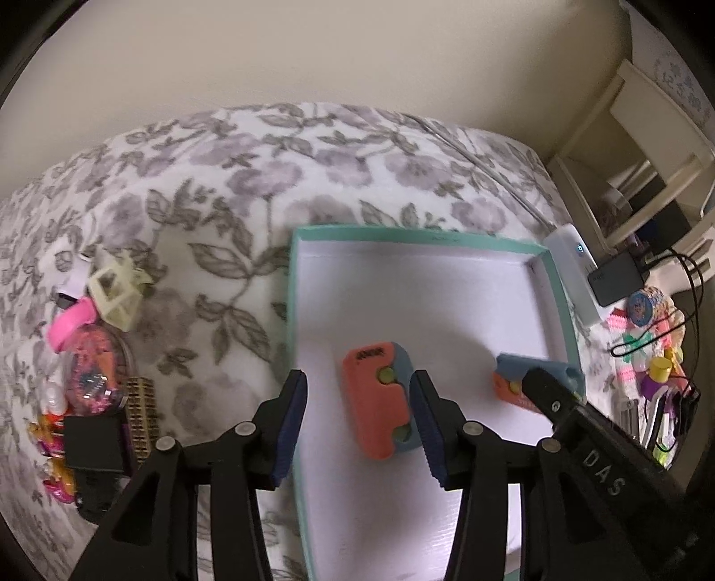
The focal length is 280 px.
For my depth test, please say which of the point at (390,397) and the point at (411,149) is the farther object.
The point at (411,149).
what is distance of the point at (438,406) to the camera
Give it in metres. Round it.
Around 0.09 m.
How far away does the point at (336,482) sit from the point where this was shot? Give it in metres. Round it.
Around 0.15 m.
Compute the norm of the vector from the point at (182,216) to the point at (170,419). Give it in metres. Round it.
Around 0.17 m.
